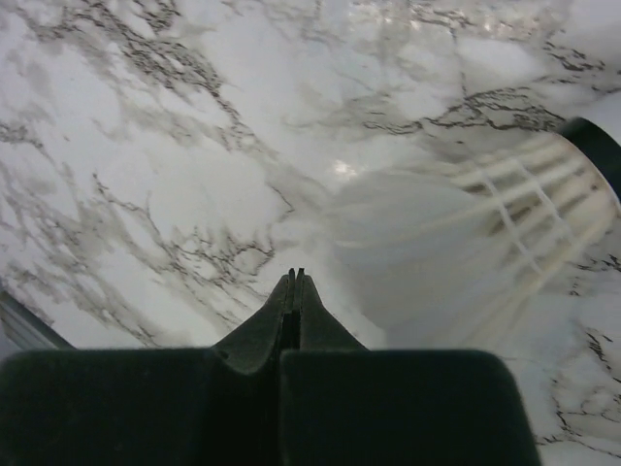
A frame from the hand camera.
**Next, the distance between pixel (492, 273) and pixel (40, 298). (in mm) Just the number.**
446

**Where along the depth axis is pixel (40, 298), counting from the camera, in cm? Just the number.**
40.0

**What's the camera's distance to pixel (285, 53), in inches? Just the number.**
5.7

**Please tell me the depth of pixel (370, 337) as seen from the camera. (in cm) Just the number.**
17.3

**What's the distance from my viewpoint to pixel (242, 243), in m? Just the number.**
0.196

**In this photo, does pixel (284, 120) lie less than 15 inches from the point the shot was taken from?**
Yes.

